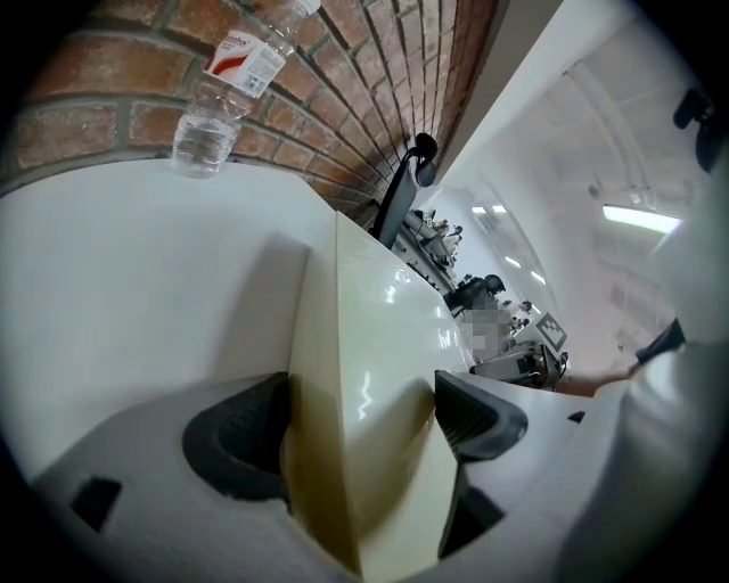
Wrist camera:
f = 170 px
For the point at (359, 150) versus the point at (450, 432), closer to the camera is the point at (450, 432).
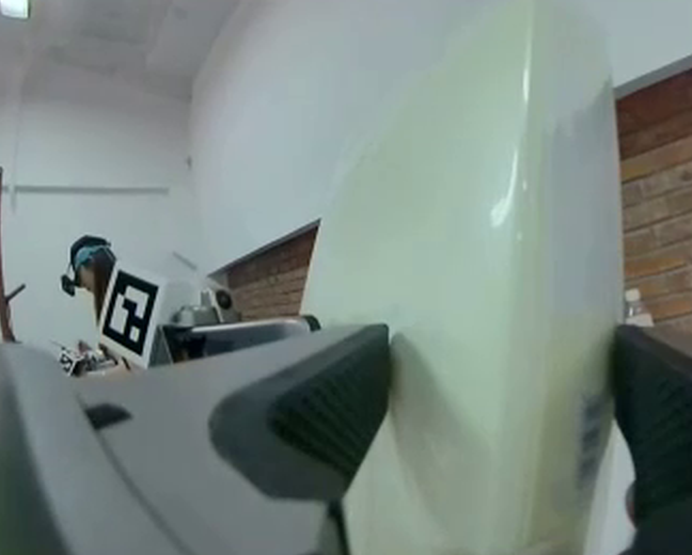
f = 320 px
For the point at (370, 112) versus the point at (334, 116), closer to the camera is the point at (370, 112).
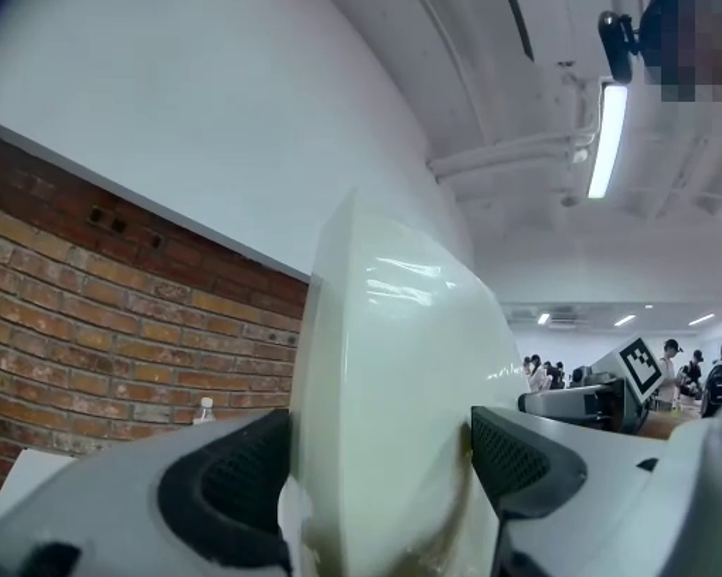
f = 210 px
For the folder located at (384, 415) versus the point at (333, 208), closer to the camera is the folder located at (384, 415).
